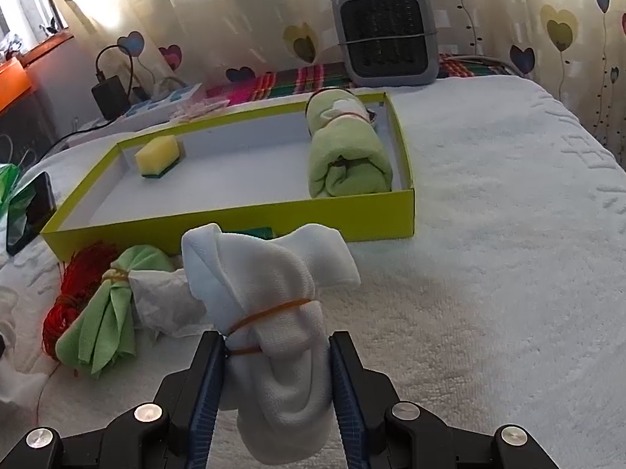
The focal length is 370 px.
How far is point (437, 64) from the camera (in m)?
0.358
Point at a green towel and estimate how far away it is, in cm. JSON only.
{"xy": [349, 160], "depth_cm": 20.7}
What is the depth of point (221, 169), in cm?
31.1
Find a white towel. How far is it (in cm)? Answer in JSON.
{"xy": [279, 389], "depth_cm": 10.4}
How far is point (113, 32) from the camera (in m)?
0.483
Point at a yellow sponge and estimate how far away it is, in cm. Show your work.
Pixel: (162, 151)
Endpoints: (139, 172), (176, 140)
Span in the image = sqrt((176 - 139)^2 + (172 - 140)^2) = 49 px
Actual span ≈ 4.6 cm
Distance from the camera = focal length * actual span / span in the image = 370 * 4.6 / 49 = 34.7 cm
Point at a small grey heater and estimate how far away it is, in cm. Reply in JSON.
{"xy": [382, 19], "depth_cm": 34.3}
